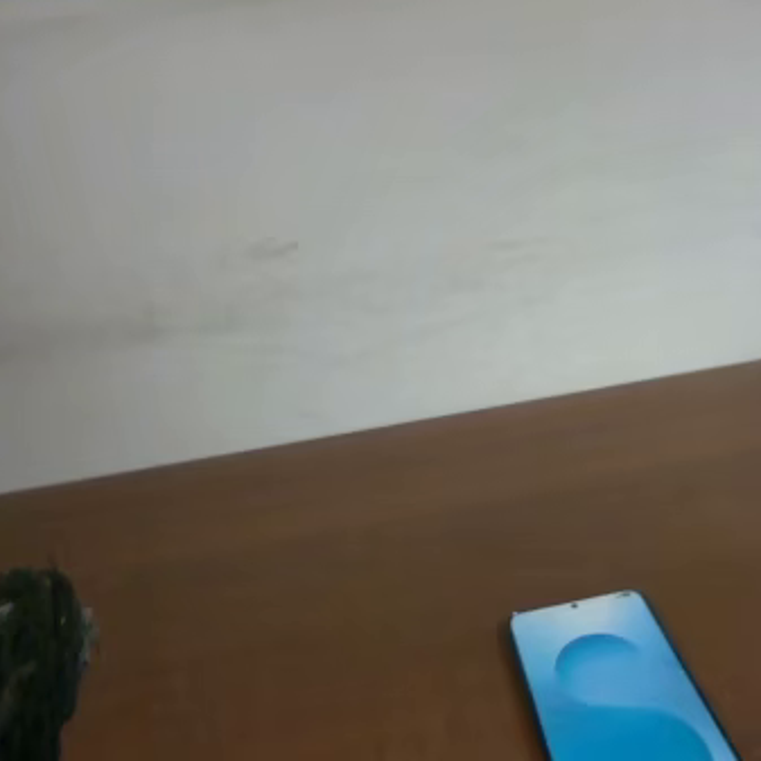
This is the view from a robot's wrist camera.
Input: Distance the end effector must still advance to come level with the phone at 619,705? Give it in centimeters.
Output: 15.6 centimeters
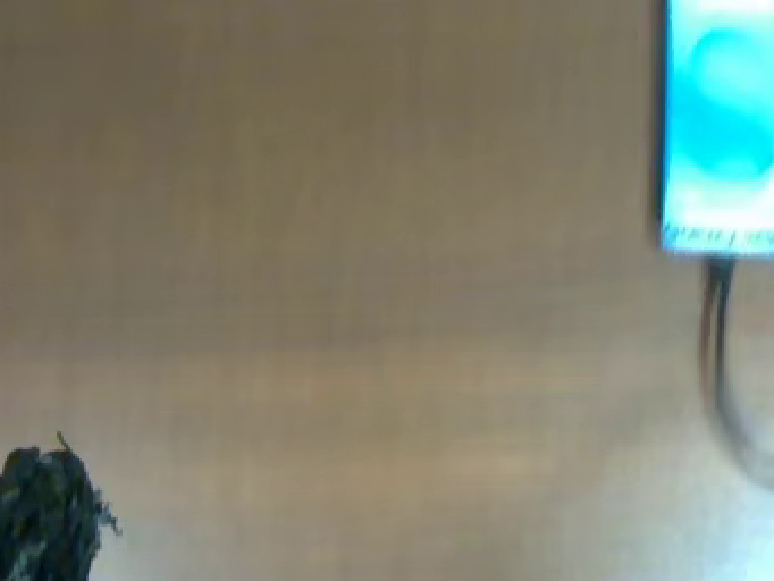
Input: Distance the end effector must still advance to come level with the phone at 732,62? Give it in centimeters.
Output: 34.7 centimeters
